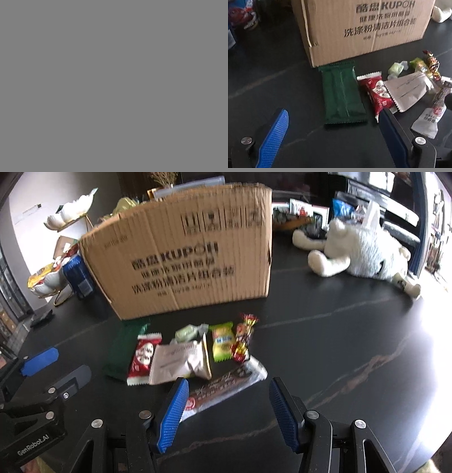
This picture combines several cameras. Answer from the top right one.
* **point-to-point distance the dark green packet located at x=343, y=93–the red packet located at x=379, y=93:** 5 centimetres
* **the dark green packet located at x=343, y=93 est. width:** 5 centimetres
* **point-to-point distance the open cardboard box located at x=360, y=6–the blue snack carton located at x=239, y=1:** 27 centimetres
* **depth to the dark green packet located at x=343, y=93:** 19 centimetres
